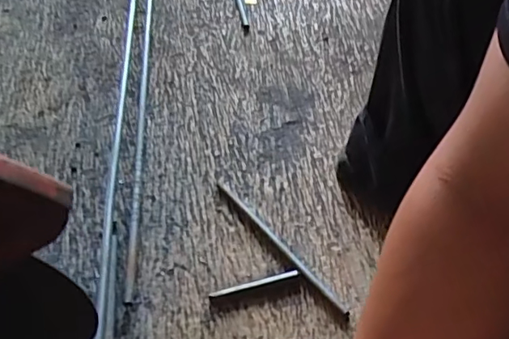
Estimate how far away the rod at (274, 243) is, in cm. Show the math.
Endpoints: (217, 182), (349, 317)
Actual size ≈ 24.5 cm
Apparent size = sqrt((349 - 217)^2 + (317 - 182)^2) = 189 px
Focal length ≈ 520 px
Depth = focal length * actual size / apparent size = 520 * 24.5 / 189 = 67.4 cm
